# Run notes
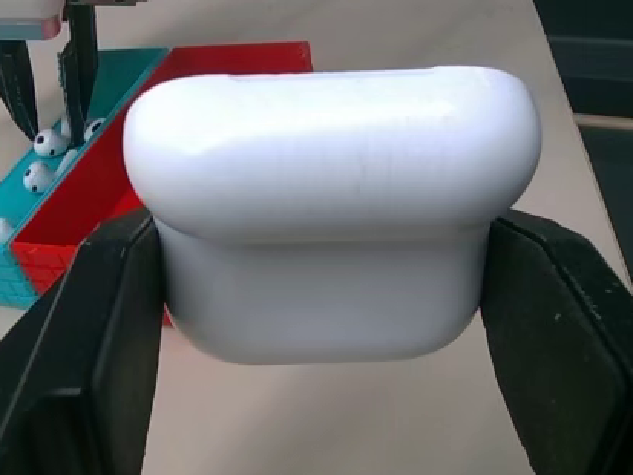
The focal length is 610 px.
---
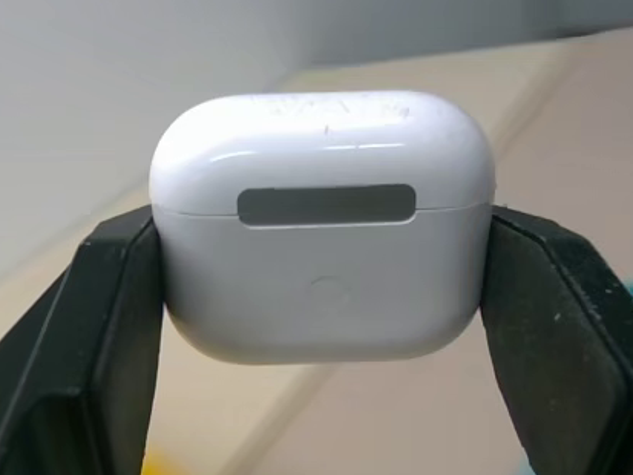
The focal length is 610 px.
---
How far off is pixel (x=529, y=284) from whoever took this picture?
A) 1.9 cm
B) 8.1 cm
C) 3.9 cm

B)

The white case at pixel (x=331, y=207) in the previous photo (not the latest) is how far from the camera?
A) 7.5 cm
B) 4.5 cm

A)

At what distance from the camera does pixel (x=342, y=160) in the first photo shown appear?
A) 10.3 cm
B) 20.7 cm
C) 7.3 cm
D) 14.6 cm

C)

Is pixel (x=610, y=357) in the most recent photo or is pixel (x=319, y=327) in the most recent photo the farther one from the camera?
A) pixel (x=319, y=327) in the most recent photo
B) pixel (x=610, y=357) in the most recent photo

A)

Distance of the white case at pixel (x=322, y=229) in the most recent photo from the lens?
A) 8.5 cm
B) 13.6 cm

A)

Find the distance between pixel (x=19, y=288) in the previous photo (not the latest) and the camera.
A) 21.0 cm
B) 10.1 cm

A)

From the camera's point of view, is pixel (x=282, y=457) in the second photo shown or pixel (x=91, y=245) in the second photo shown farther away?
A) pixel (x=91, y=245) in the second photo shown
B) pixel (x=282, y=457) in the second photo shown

B)

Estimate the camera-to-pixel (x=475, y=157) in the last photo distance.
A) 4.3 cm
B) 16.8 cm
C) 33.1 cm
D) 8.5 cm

D)

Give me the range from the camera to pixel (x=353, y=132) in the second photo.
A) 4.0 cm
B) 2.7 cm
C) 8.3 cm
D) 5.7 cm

C)

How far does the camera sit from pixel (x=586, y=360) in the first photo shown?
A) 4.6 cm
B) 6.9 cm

B)

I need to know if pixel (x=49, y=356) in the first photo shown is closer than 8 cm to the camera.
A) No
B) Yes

B)

